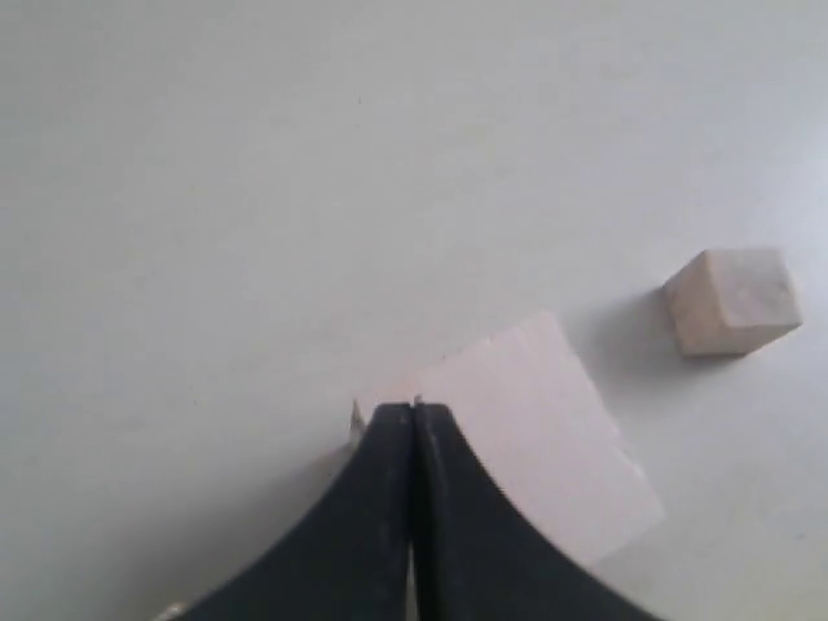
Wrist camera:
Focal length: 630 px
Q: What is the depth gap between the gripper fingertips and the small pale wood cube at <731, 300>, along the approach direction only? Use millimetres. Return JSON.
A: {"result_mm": 164}
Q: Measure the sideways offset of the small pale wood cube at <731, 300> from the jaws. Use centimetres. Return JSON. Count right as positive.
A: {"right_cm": 14.1}
